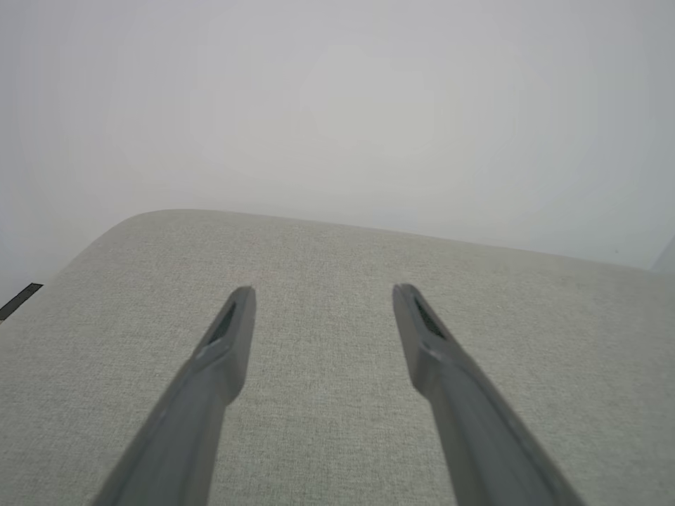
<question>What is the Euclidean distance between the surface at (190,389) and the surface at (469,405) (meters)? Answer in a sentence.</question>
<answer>That's roughly 0.055 metres.</answer>
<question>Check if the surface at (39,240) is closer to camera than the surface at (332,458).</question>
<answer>no</answer>
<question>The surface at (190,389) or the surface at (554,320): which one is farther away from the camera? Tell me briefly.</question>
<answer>Looks like the surface at (554,320).</answer>
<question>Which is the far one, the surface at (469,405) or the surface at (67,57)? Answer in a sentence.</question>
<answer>The surface at (67,57) is further away.</answer>
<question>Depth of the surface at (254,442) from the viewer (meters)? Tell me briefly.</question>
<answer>0.213 metres, roughly.</answer>
